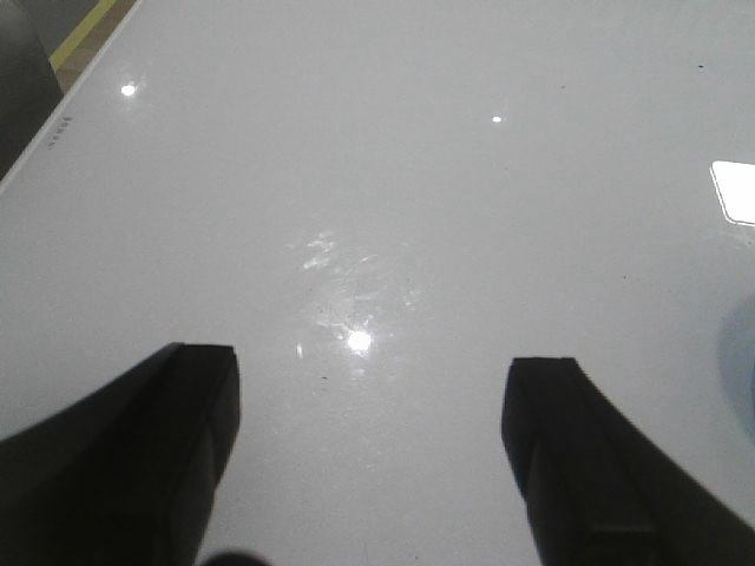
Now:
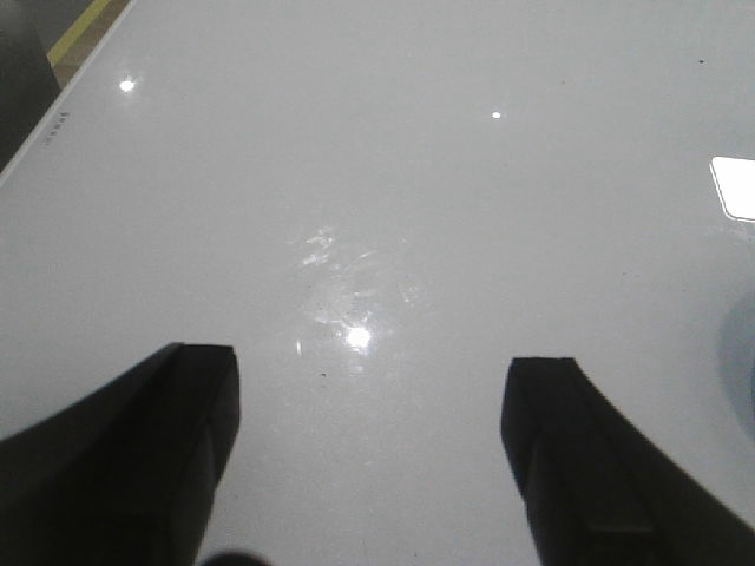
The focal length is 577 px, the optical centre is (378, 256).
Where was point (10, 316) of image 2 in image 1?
[12, 319]
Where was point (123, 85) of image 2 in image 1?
[125, 90]
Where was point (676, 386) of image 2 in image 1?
[677, 388]
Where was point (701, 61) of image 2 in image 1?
[700, 66]
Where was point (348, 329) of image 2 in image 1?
[349, 332]
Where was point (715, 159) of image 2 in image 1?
[715, 163]
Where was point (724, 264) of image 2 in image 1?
[724, 267]
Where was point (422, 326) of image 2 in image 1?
[423, 328]
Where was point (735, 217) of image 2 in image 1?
[735, 221]
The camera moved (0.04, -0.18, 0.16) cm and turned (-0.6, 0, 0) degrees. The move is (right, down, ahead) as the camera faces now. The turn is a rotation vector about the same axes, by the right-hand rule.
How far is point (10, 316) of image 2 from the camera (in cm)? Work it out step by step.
Match in image 1: (12, 319)
Lens distortion: small
Corrected for the turn = (12, 319) rotated by (0.6, 0, 0) degrees = (12, 313)
Disparity in y = 313 - 316 = -3 px, too small to triangulate
Depth ~ 39.2 cm
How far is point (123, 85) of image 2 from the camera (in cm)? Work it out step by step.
Match in image 1: (125, 90)
Lens distortion: small
Corrected for the turn = (125, 90) rotated by (0.6, 0, 0) degrees = (124, 83)
Disparity in y = 83 - 85 = -2 px, too small to triangulate
Depth ~ 55.3 cm
